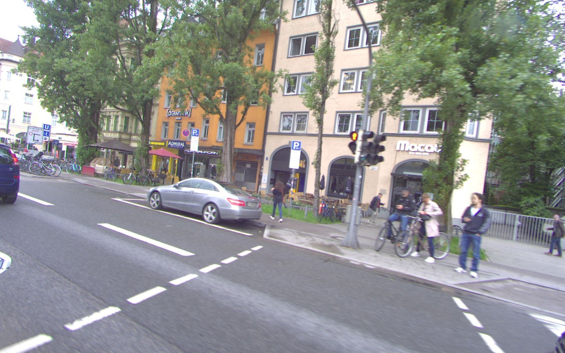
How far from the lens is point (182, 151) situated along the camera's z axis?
29.5m

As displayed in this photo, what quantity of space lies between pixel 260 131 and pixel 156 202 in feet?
49.8

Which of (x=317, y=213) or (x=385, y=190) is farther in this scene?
(x=385, y=190)

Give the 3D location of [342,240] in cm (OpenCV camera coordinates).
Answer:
(179, 165, 891)

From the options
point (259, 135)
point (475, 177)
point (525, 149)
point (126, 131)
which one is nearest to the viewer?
point (475, 177)

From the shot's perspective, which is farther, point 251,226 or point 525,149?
point 525,149

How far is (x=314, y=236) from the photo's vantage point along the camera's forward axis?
29.2 ft

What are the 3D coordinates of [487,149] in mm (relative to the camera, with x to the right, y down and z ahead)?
(11457, -1893, 16360)

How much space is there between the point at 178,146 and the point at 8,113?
56016 mm

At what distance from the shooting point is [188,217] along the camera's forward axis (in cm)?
981

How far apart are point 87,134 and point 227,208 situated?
22610 mm

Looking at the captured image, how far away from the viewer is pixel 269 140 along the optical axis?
24.1 meters

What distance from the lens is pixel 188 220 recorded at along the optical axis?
367 inches

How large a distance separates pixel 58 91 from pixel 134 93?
9.62 meters

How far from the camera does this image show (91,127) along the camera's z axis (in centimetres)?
2506

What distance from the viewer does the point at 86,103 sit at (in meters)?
24.4

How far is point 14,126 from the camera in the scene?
5932 centimetres

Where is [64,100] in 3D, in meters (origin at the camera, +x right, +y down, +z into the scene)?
(-17.01, -6.27, 22.47)

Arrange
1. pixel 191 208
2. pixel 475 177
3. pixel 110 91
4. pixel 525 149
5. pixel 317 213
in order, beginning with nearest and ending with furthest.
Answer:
pixel 191 208, pixel 317 213, pixel 475 177, pixel 110 91, pixel 525 149

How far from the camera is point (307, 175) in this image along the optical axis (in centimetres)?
2220

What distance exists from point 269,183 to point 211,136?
676cm

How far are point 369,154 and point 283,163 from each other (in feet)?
52.1

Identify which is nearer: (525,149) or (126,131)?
(126,131)
